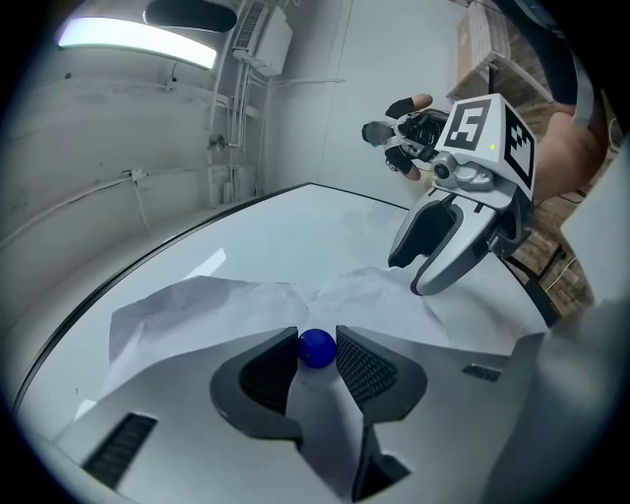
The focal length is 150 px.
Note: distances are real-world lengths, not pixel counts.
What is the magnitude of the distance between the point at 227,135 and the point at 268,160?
2.408 ft

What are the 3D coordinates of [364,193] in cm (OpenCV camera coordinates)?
(68.9, -82.4, 193.1)

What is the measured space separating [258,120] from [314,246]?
2539 mm

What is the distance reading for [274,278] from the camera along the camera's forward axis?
6.20 inches

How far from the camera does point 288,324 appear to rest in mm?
126

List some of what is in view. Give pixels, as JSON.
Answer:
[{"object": "blue magnet", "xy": [315, 348]}]

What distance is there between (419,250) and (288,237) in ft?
0.607

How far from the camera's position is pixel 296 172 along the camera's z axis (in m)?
2.041

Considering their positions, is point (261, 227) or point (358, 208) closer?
point (261, 227)

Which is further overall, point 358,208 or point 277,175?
point 277,175

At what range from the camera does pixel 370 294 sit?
0.152 meters

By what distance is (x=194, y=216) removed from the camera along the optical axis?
1255mm

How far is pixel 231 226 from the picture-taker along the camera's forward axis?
0.772 feet

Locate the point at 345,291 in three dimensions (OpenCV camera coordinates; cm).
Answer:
(3.2, 4.2, 15.3)

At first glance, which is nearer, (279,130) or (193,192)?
(193,192)

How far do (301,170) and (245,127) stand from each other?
997mm

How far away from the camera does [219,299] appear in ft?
0.392

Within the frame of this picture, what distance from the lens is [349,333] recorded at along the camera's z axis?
0.096 m
